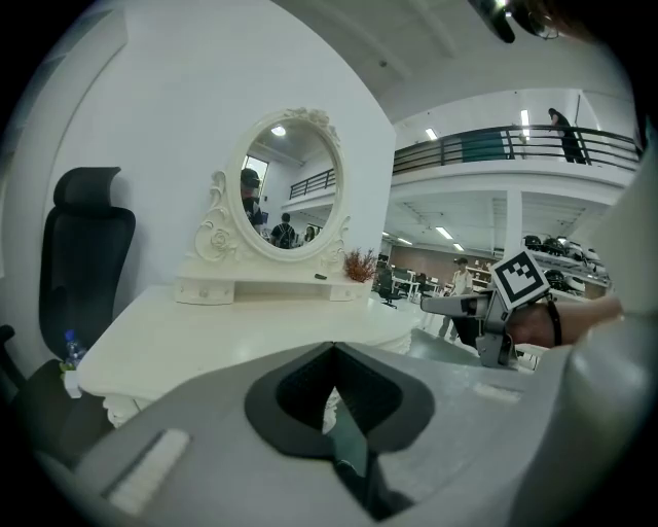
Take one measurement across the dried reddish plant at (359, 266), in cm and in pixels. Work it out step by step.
Real span ≈ 17.3 cm
Opposite edges: (344, 266), (375, 266)
Span in the image = 375 − 344 = 31 px
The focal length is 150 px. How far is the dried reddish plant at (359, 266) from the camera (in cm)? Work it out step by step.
Depth = focal length × real span / span in the image = 150 × 17.3 / 31 = 83.7 cm
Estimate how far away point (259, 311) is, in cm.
43.9
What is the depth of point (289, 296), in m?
0.631
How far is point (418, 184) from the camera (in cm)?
250.9
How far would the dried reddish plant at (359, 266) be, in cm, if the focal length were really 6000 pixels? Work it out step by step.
Depth = focal length × real span / span in the image = 6000 × 17.3 / 31 = 3348.4 cm
